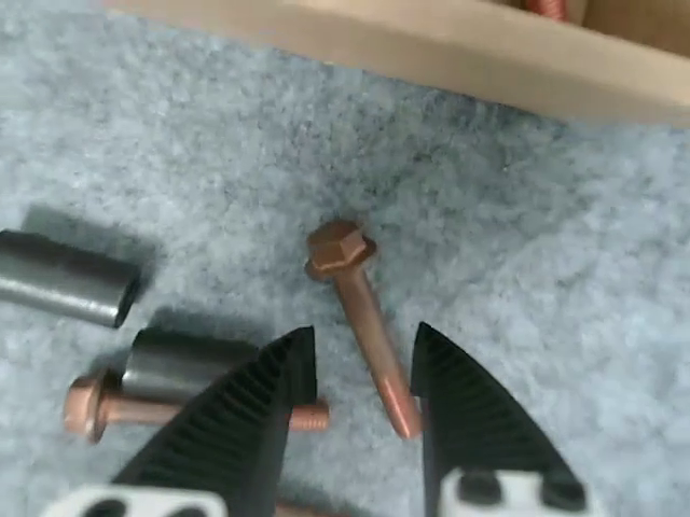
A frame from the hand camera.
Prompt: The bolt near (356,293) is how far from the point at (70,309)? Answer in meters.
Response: 0.074 m

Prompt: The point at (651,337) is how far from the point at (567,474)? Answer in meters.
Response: 0.116 m

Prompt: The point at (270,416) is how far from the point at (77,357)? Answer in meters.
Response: 0.078 m

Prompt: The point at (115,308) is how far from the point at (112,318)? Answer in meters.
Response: 0.003 m

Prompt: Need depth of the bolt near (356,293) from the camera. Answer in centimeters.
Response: 13.8 cm

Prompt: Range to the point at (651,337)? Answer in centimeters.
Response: 16.5 cm

